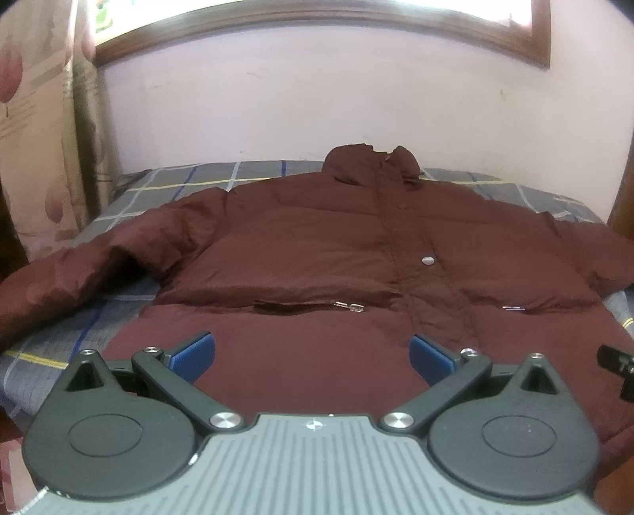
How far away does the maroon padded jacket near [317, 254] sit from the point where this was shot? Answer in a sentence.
That's 30.6 cm.
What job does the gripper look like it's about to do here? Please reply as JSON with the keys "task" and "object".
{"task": "handling or folding a garment", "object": "jacket"}
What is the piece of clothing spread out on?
A bed with a plaid sheet
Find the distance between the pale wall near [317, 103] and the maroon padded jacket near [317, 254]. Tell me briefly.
Best guess: 41.8 cm.
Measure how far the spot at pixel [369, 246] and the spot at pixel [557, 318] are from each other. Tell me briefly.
21.6 cm or so.
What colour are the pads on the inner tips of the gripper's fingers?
Blue
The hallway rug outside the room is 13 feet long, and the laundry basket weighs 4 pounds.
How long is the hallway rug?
The hallway rug is 13 feet long.
